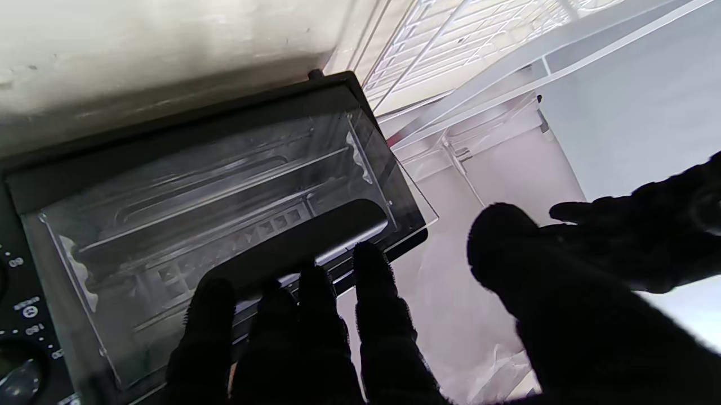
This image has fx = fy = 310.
The distance between the lens and the spot at pixel (76, 301) is eighteen centimetres.
The z-distance from the camera to the spot at pixel (470, 344) is sixty-three centimetres.
In this image, the depth of the spot at pixel (268, 171) is roughly twenty-five centimetres.
The scene depth at the spot at pixel (468, 208) is seventy-one centimetres.
